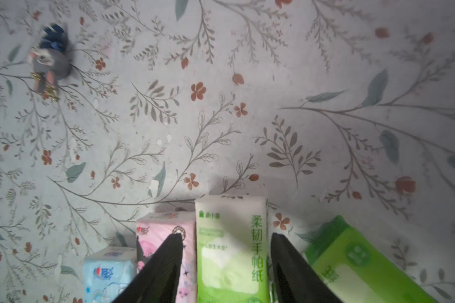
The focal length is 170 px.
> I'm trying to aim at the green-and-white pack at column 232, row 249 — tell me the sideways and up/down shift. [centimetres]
right: 0.4 cm; down: 2.3 cm
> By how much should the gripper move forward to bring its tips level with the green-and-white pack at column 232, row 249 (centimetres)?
1.3 cm
